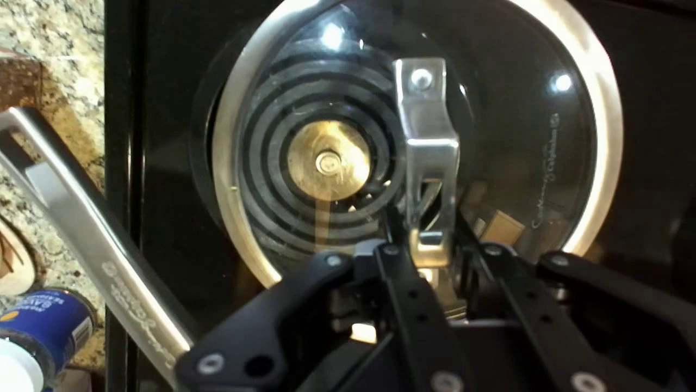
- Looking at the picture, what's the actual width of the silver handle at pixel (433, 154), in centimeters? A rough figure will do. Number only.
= 2
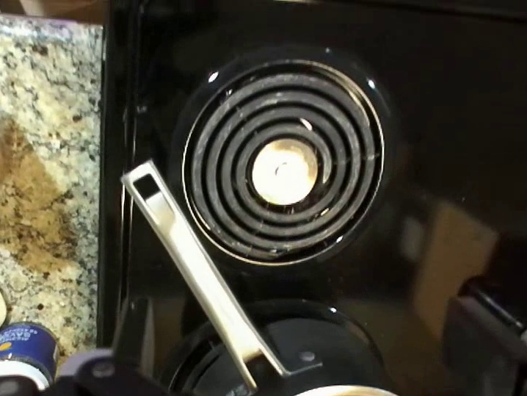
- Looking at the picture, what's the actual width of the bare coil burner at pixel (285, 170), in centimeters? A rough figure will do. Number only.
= 16
